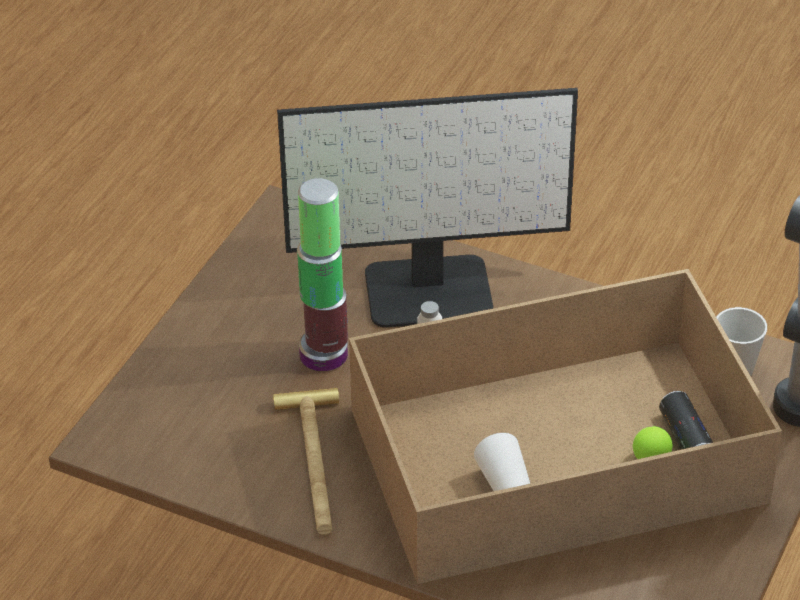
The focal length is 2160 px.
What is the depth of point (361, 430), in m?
3.62
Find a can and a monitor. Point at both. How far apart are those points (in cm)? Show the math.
Can: pixel (683, 420), depth ≈ 357.9 cm
Monitor: pixel (433, 185), depth ≈ 372.3 cm
Difference across the image ≈ 57.3 cm
Depth difference = 372.3 - 357.9 = 14.4 cm
Straight-line distance = √(difference across the image² + depth difference²) = √(57.3² + 14.4²) = 59.1 cm
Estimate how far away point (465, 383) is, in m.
3.71
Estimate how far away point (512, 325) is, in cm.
364.4
